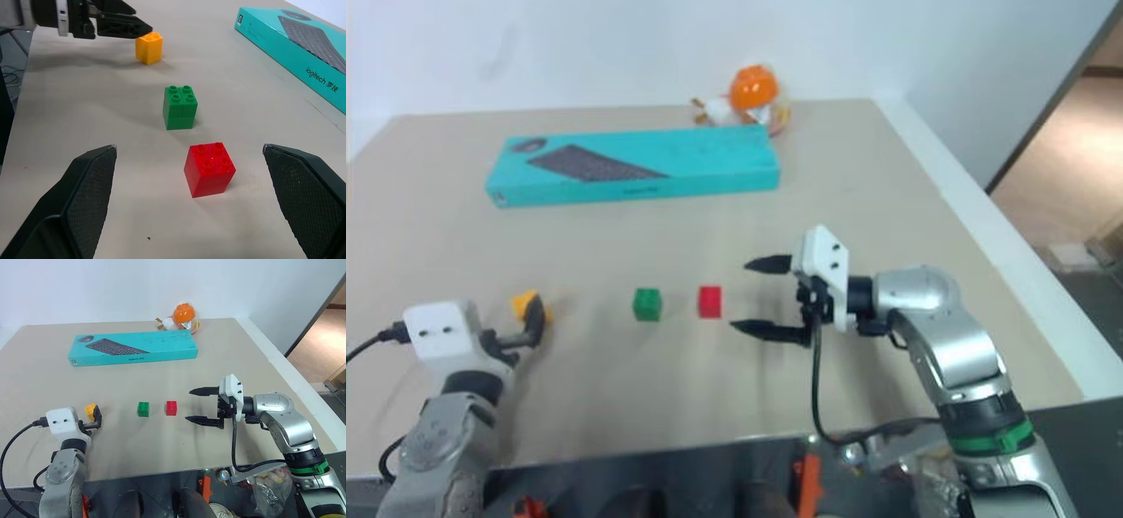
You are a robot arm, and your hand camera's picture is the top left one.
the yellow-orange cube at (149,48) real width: 0.041 meters.
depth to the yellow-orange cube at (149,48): 0.307 meters.
